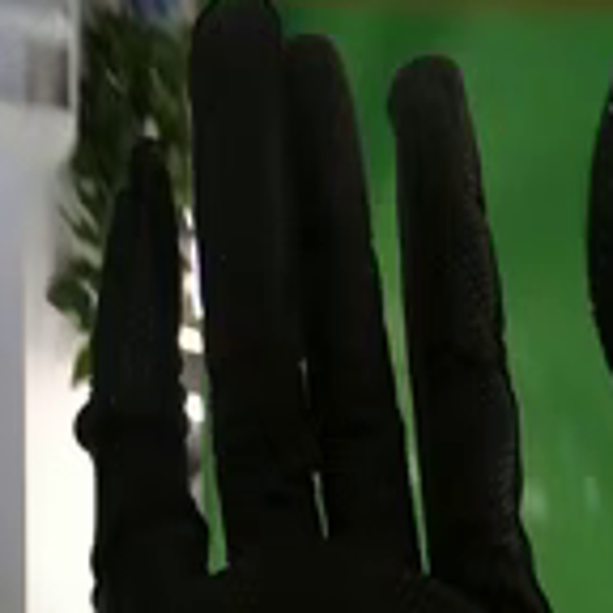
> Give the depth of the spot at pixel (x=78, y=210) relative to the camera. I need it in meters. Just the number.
2.80
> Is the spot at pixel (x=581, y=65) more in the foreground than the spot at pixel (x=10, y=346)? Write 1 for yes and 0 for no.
1
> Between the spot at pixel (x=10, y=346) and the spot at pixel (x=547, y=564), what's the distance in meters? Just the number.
2.67
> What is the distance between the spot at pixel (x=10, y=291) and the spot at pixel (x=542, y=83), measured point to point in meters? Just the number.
2.63
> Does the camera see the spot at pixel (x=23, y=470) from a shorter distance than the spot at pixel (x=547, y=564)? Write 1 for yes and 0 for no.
0
